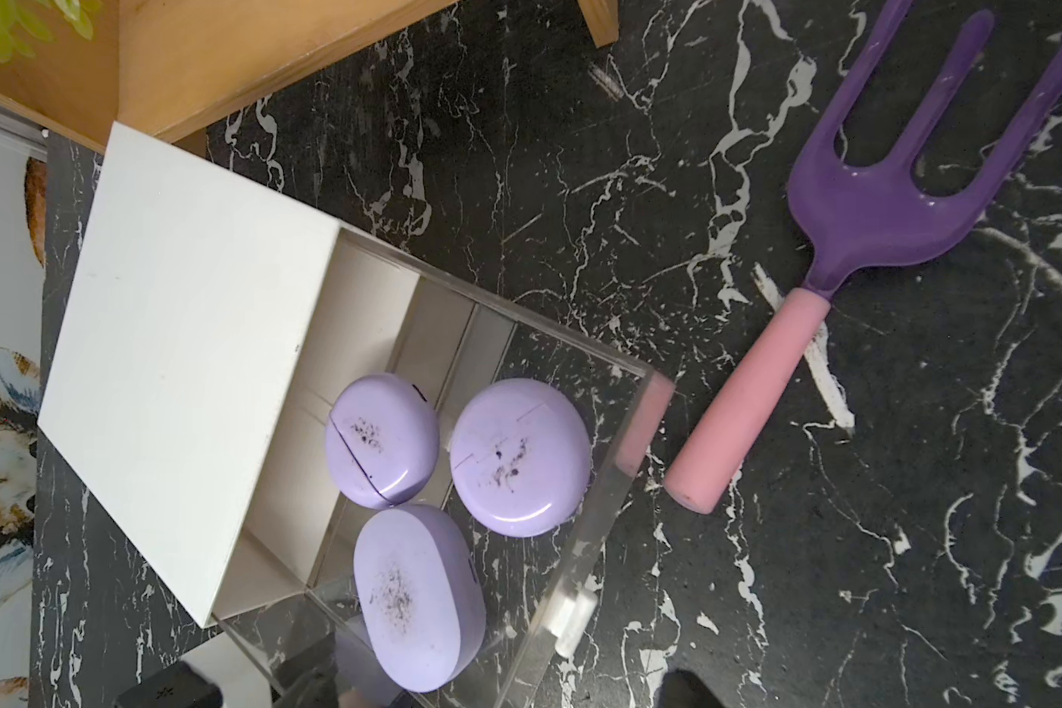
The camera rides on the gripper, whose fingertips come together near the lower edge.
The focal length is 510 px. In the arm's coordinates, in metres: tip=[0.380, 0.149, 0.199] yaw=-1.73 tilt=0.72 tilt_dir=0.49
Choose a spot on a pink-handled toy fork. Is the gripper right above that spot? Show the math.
Pink-handled toy fork: at (866, 216)
Going straight down, the gripper lands at: (671, 545)
Gap right in the picture: about 0.084 m
Gap up in the picture: about 0.136 m
Picture right, in the arm's axes = (cos(yaw), sin(yaw)) = (cos(-1.73), sin(-1.73)) = (-0.159, -0.987)
Picture up, in the arm's axes = (-sin(yaw), cos(yaw)) = (0.987, -0.159)
Move = gap right * picture right + gap up * picture up = 0.084 * (-0.159, -0.987) + 0.136 * (0.987, -0.159) = (0.121, -0.105) m
Target = tip + move = (0.380, 0.149) + (0.121, -0.105) = (0.501, 0.044) m
Distance to move = sqrt(0.121^2 + (-0.105)^2) = 0.160 m
Lined up (within 0.02 m)? 0.160 >= 0.02, so no
